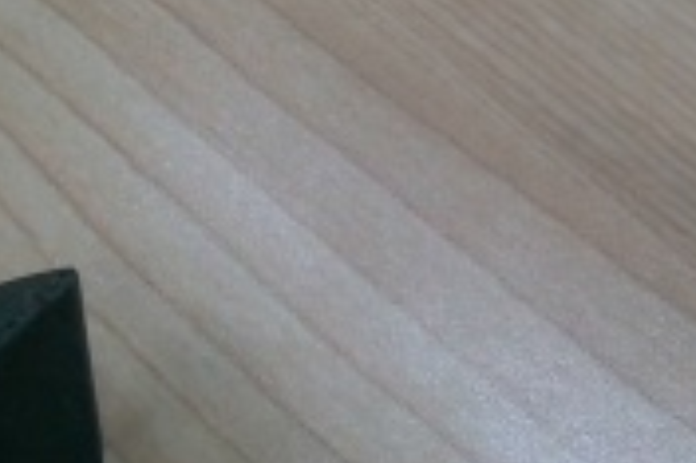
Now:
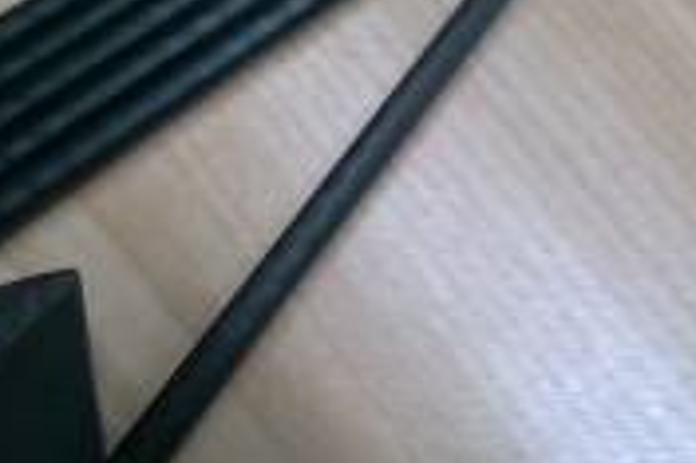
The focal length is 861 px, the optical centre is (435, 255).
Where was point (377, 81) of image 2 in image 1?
out of view
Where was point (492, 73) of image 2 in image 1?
out of view
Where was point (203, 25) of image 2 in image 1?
out of view
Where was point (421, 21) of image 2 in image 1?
out of view
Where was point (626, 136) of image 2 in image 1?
out of view
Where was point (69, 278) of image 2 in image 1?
on the gripper
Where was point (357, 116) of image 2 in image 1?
out of view
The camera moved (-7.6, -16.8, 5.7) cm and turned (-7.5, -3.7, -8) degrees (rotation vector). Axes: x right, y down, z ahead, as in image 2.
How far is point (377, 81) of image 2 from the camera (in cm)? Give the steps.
In image 1: out of view, so can't triangulate
Estimated depth ≈ 11.0 cm
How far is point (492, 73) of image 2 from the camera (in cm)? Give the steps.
In image 1: out of view, so can't triangulate
Estimated depth ≈ 11.0 cm
